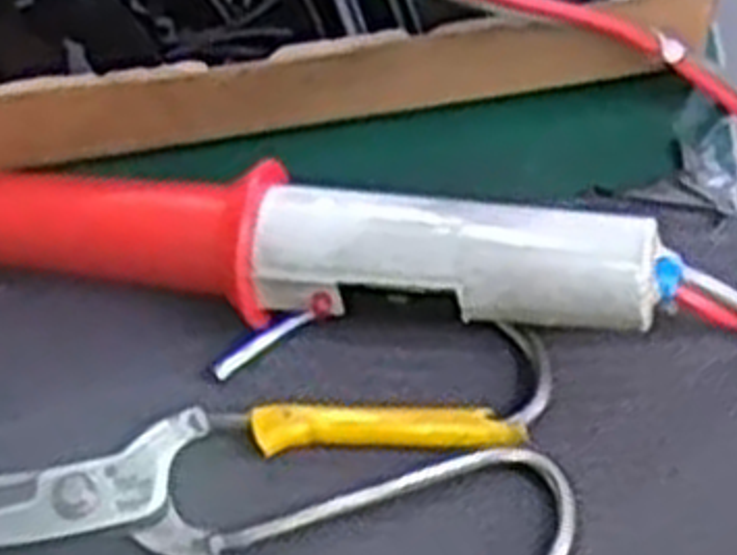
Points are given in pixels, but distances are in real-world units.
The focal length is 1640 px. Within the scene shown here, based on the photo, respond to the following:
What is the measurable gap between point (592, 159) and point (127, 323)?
144 millimetres

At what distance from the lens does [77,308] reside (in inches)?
18.58

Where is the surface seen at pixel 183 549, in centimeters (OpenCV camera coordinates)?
(-4.7, 7.0, 42.6)

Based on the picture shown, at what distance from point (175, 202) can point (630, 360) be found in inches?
5.08

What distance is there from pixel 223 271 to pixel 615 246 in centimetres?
10.4

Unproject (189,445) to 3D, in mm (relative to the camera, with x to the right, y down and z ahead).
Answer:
(-47, 45, 440)

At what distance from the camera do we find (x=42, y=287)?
0.477 meters

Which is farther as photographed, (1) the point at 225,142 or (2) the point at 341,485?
(1) the point at 225,142

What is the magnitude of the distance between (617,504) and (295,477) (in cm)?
8.5

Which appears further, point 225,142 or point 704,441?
point 225,142

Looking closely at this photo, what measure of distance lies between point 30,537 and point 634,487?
0.513 ft

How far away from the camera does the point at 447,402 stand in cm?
44.1

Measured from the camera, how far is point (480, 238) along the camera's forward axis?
1.399 ft

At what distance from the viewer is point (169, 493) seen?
43.4 centimetres

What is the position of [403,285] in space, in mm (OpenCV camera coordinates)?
(9, 2, 430)

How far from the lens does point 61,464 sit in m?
0.441

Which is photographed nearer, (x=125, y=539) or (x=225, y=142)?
(x=125, y=539)

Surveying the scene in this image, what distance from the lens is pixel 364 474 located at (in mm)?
431

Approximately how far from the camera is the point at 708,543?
0.417m

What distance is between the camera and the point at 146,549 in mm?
427
